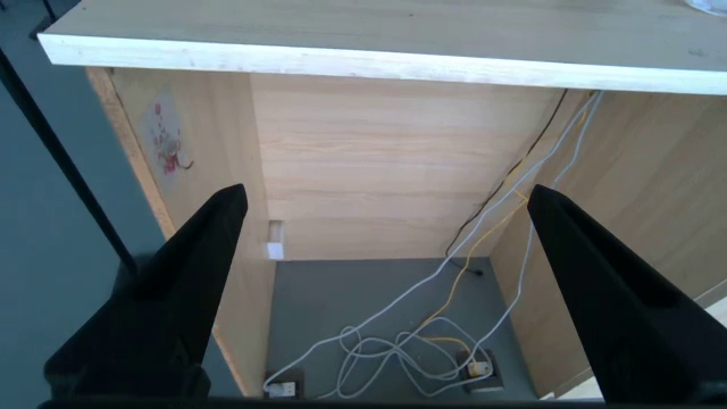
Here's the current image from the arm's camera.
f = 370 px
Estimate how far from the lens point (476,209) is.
1.107 m
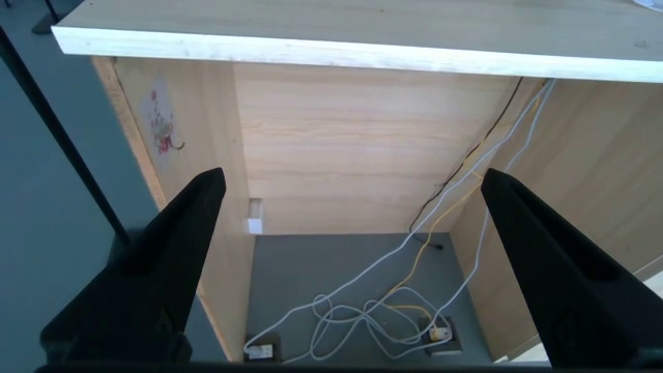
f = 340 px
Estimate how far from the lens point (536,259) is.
0.101 m
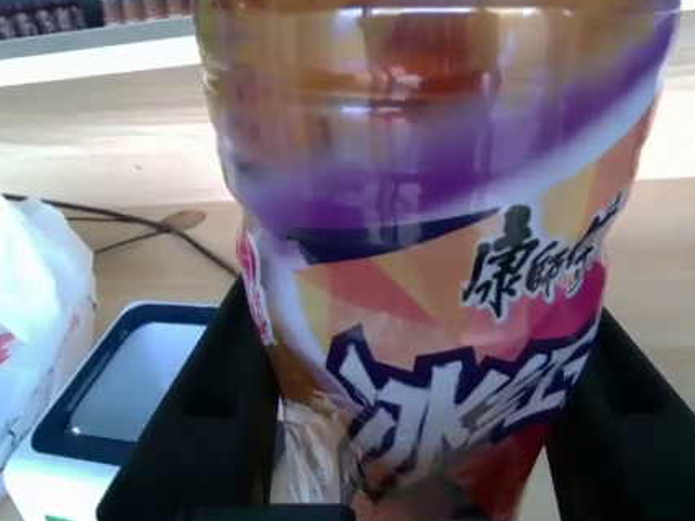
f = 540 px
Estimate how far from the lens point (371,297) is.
0.070 m
